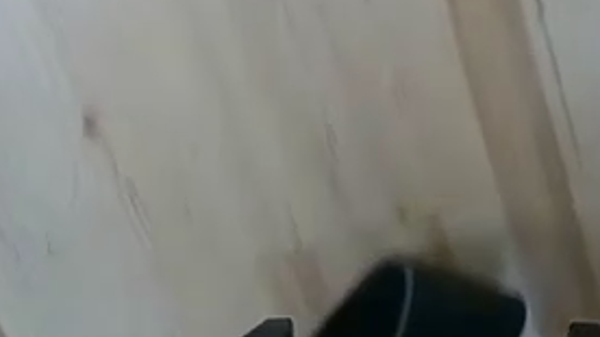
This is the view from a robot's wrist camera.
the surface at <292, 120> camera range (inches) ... 4.2
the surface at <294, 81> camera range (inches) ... 4.1
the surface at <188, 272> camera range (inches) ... 4.5
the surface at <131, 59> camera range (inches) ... 4.3
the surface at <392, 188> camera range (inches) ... 4.2
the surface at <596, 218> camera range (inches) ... 4.0
